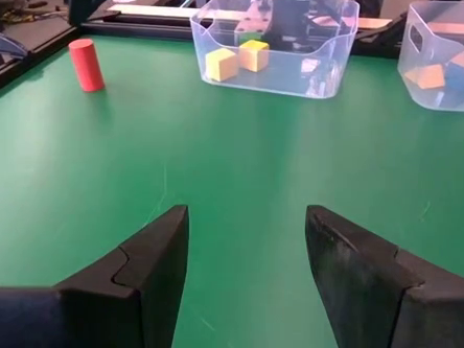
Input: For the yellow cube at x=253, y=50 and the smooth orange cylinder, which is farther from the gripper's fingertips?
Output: smooth orange cylinder
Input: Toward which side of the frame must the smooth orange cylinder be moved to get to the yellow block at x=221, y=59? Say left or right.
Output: right
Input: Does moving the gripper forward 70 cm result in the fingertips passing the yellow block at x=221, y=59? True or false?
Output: True.
